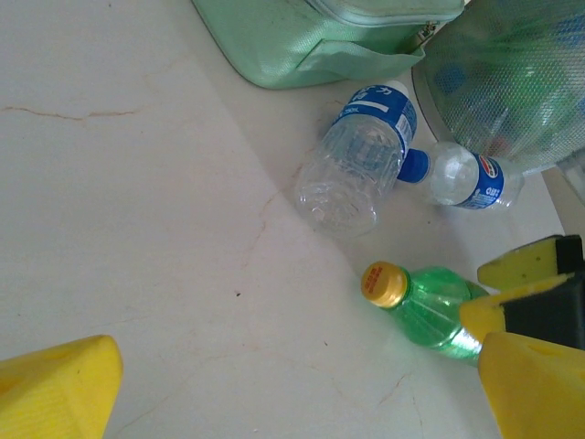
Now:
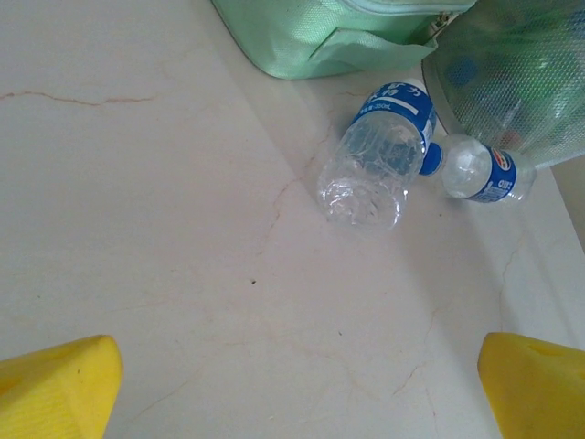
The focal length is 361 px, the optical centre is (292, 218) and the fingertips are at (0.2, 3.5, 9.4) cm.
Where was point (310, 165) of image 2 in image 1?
[297, 175]
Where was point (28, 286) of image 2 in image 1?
[8, 304]
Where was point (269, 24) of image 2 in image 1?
[255, 35]
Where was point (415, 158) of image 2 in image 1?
[392, 161]
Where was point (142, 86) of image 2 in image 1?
[126, 99]
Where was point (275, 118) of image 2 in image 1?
[261, 128]
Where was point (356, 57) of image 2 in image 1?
[342, 66]
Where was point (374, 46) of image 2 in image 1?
[360, 55]
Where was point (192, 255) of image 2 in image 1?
[176, 269]
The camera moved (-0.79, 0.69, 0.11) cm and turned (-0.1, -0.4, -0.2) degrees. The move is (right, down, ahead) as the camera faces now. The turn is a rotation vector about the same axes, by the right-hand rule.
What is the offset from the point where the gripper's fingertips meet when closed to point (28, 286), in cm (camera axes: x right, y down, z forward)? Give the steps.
Same point in image 1: (8, 304)
Lens distortion: small
Corrected for the turn = (8, 304) rotated by (0.1, 0.4, 0.2) degrees = (12, 302)
Shift in x = 12 - 28 = -16 px
Pixels from centre = 12 - 292 = -280 px
Depth = (focal length × move right - pixels from centre × move ahead) / shift = (361 × (-0.79) - (-280) × 0.11) / (-16) = (-285.19 - (-30.8)) / (-16) = -254.39 / (-16) = 15.9 cm
Right of the camera ≈ -11.8 cm
Down from the camera ≈ 3.0 cm
Offset = (right, down, depth) - fingertips = (-11.8, 3.0, 15.9) - (0.2, 3.5, 9.4) = (-12.0, -0.5, 6.5) cm
Would the fingertips close on that exact spot? no
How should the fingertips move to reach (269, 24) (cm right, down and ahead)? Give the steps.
Same point in image 1: (255, 35)
Lens distortion: small
Corrected for the turn = (255, 35) rotated by (0.1, 0.4, 0.2) degrees = (258, 34)
Shift in x = 258 - 269 = -11 px
Pixels from centre = 258 - 292 = -34 px
Depth = (focal length × move right - pixels from centre × move ahead) / shift = (361 × (-0.79) - (-34) × 0.11) / (-11) = (-285.19 - (-3.74)) / (-11) = -281.45 / (-11) = 25.6 cm
Right of the camera ≈ -1.7 cm
Down from the camera ≈ -14.0 cm
Offset = (right, down, depth) - fingertips = (-1.7, -14.0, 25.6) - (0.2, 3.5, 9.4) = (-1.9, -17.5, 16.2) cm
Would the fingertips close on that exact spot? no
